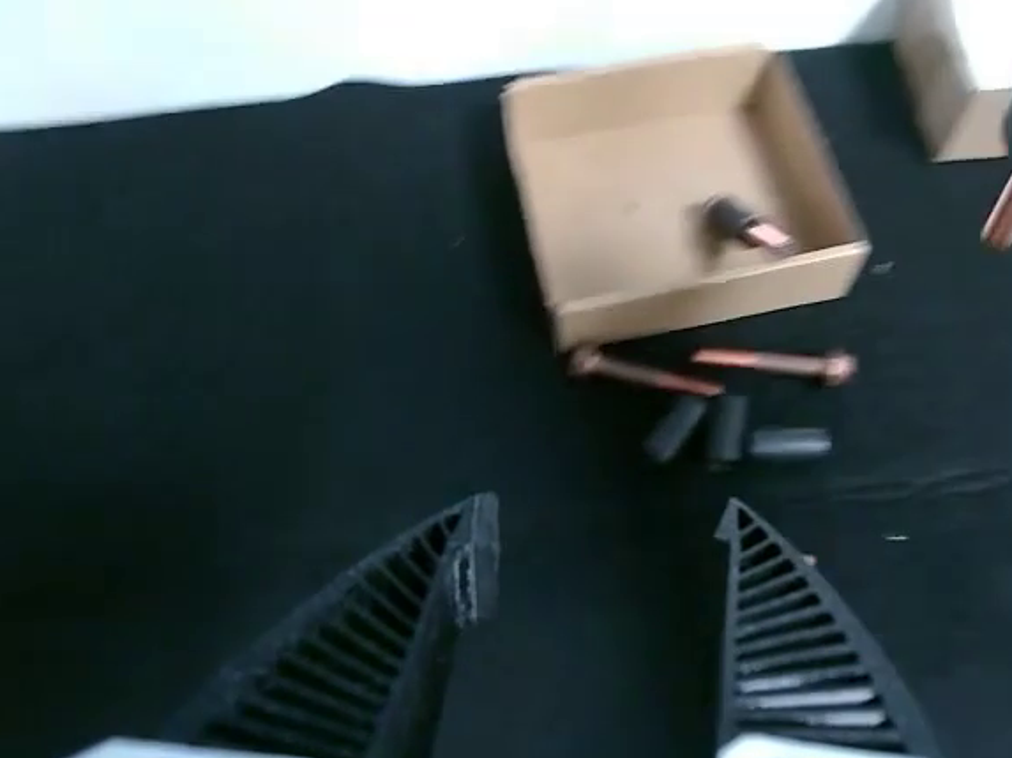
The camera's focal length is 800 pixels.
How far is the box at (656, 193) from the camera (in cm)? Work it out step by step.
True size ≈ 16.1 cm
Edge pixels: (524, 220), (833, 159)
Apparent size = √((833 - 524)² + (220 - 159)²) = 315 px
Distance from the camera = focal length × true size / apparent size = 800 × 16.1 / 315 = 40.9 cm
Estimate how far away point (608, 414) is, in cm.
39.6
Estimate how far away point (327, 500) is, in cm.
37.9
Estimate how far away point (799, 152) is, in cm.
43.3
